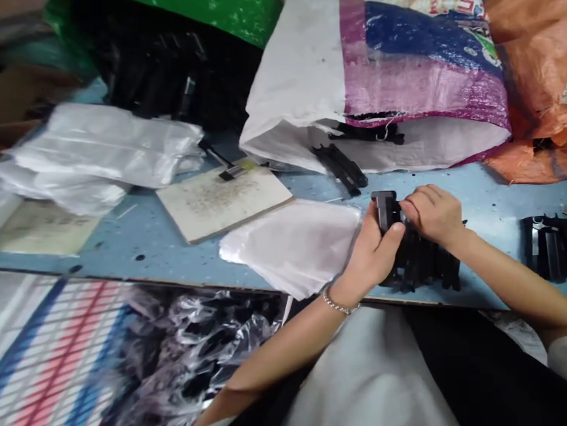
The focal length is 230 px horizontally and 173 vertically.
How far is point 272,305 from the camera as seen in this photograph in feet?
2.754

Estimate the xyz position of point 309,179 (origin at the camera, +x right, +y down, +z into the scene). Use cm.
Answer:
(5.1, -9.2, 50.7)

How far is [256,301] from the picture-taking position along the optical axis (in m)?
0.864

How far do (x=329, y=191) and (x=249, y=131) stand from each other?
7.66 inches

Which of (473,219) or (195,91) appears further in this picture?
(195,91)

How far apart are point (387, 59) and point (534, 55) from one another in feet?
0.935

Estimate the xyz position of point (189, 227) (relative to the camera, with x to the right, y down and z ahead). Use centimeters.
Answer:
(-14.7, 3.0, 51.9)

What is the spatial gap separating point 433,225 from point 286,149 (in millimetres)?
348

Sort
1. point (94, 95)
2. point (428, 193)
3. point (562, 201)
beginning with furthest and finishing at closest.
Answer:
1. point (94, 95)
2. point (562, 201)
3. point (428, 193)

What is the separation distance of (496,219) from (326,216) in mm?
352

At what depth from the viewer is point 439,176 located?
42.6 cm

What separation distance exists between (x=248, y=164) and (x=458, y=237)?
0.426 meters

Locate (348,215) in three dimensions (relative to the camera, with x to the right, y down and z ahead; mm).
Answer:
(118, 8, 441)

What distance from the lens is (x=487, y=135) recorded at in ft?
1.106

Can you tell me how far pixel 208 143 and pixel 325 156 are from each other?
0.245 meters

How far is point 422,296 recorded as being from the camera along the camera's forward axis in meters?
0.373

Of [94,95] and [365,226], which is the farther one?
[94,95]

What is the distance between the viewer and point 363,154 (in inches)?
19.28

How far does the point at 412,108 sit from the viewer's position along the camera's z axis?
1.000ft

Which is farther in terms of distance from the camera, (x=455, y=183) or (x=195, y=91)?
(x=195, y=91)

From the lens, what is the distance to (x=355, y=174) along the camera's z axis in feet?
1.475

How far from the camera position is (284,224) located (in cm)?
47.3

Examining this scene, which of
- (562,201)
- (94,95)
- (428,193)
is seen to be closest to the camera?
(428,193)
